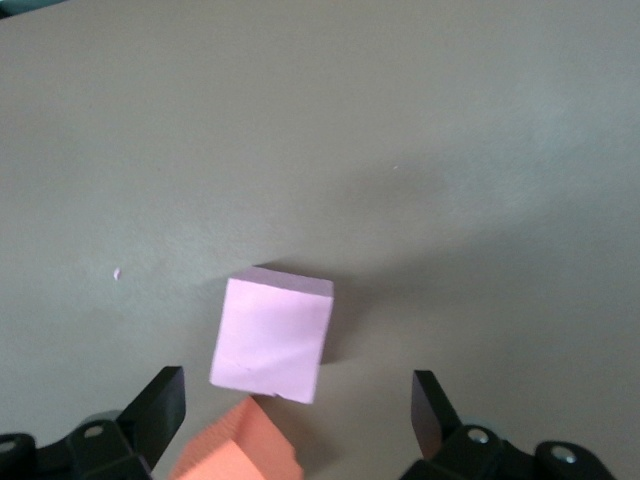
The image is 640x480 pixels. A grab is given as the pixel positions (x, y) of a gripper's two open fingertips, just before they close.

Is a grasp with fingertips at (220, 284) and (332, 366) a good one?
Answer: Yes

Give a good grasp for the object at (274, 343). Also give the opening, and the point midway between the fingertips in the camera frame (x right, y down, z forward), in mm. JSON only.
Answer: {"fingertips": [[215, 315], [339, 339]], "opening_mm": 81, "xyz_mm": [-30, 54, 249]}

